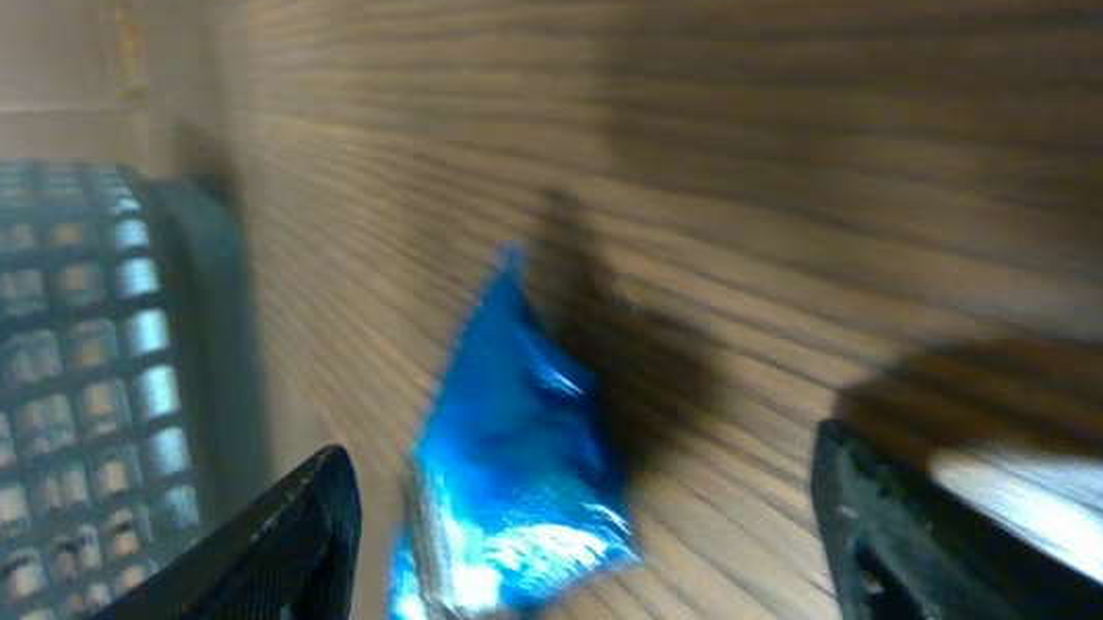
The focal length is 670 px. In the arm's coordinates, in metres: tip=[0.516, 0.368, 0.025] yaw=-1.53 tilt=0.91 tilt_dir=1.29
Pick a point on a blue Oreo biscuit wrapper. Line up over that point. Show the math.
Blue Oreo biscuit wrapper: pixel (517, 525)
Where the gripper would land: (706, 433)
Error right in the picture ≈ -0.016 m
Error up in the picture ≈ -0.013 m
Picture right, in the arm's axes = (cos(yaw), sin(yaw)) = (cos(-1.53), sin(-1.53)) = (0.041, -0.999)
Picture up, in the arm's axes = (-sin(yaw), cos(yaw)) = (0.999, 0.041)
Move = error right × picture right + error up × picture up = -0.016 × (0.041, -0.999) + (-0.013) × (0.999, 0.041) = (-0.014, 0.015) m
Target = tip + move = (0.516, 0.368) + (-0.014, 0.015) = (0.502, 0.383) m
Distance to move = √((-0.014)² + 0.015²) = 0.021 m
Lined up already (within 0.02 m)? 0.021 ≥ 0.02, so no
